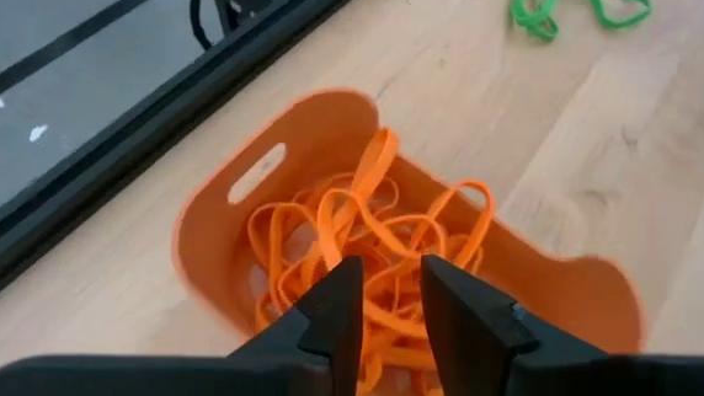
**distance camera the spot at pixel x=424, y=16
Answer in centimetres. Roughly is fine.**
The camera is 27 cm from the spot at pixel x=424, y=16.

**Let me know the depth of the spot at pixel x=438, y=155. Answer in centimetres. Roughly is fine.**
Estimated at 23 cm.

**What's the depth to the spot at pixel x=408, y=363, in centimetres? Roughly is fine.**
The camera is 15 cm from the spot at pixel x=408, y=363.

